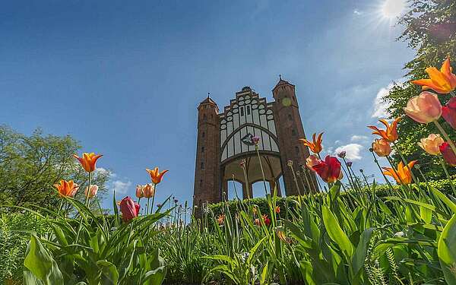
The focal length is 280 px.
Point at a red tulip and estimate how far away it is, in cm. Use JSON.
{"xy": [329, 169], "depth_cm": 63.7}
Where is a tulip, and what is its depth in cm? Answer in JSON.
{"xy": [424, 108], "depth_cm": 48.7}
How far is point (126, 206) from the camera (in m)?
0.613
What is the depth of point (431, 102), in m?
0.483
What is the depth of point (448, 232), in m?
0.385
